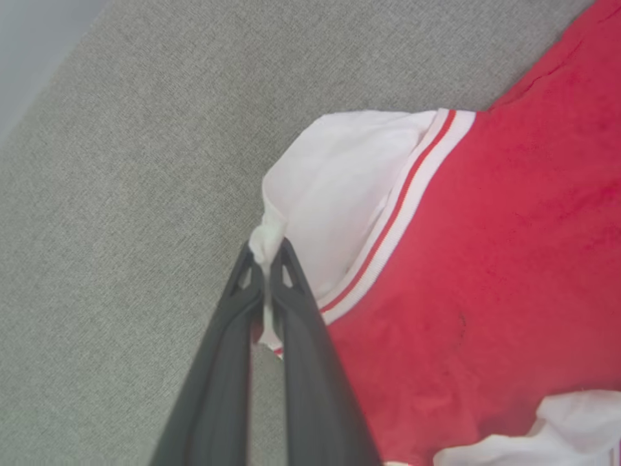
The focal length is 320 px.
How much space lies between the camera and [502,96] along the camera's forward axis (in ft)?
0.58

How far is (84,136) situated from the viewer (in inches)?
7.39

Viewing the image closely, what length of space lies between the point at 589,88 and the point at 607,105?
0.01m

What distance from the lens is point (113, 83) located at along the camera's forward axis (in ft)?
0.61

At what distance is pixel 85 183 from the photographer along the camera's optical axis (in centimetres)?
18.8

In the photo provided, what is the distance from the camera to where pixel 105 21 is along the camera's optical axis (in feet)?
0.62

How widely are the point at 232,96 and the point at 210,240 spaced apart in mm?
86

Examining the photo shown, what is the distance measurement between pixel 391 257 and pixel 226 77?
14.0 cm

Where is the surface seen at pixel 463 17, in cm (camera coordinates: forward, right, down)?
(17.6, 8.5, -12.0)

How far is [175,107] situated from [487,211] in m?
0.19

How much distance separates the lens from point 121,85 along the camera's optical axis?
0.608 ft

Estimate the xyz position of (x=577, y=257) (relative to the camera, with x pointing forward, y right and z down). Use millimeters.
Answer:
(180, 145, 13)

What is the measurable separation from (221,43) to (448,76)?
0.13 metres

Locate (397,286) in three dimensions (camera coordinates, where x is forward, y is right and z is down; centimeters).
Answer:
(17.9, 4.7, 2.9)

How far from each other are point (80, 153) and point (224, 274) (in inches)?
4.81

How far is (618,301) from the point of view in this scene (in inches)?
7.04

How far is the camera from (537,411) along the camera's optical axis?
0.614ft

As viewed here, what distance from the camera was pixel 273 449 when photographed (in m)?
0.19

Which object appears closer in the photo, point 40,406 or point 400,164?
point 400,164
